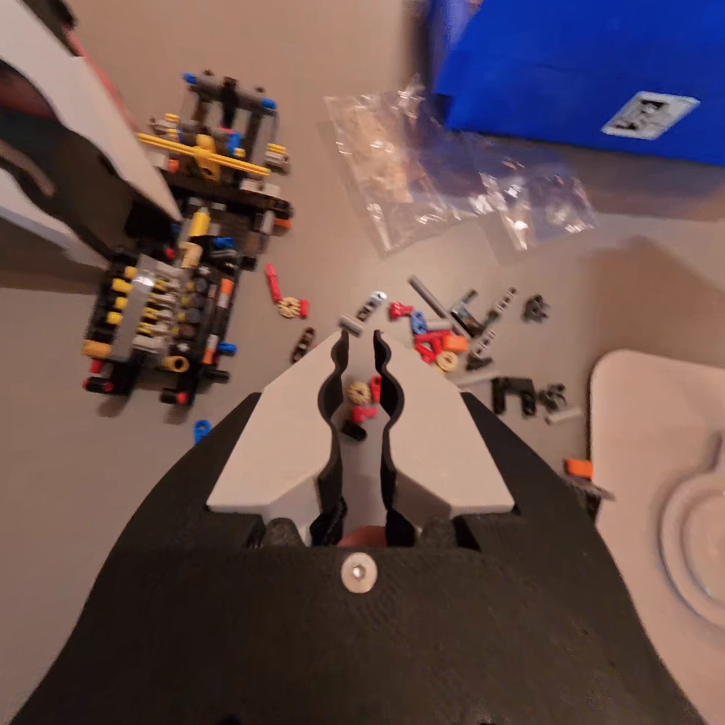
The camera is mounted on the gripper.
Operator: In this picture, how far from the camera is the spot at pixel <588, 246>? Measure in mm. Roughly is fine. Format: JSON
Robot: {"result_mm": 223}
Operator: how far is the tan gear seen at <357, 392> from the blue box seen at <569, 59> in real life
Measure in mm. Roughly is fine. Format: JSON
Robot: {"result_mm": 227}
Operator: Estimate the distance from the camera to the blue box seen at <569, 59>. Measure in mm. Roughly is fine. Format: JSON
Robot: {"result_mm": 174}
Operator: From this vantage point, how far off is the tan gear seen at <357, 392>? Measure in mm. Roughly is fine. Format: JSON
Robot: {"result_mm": 181}
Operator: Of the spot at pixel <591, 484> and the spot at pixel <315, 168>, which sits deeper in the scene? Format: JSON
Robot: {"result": "spot at pixel <315, 168>"}
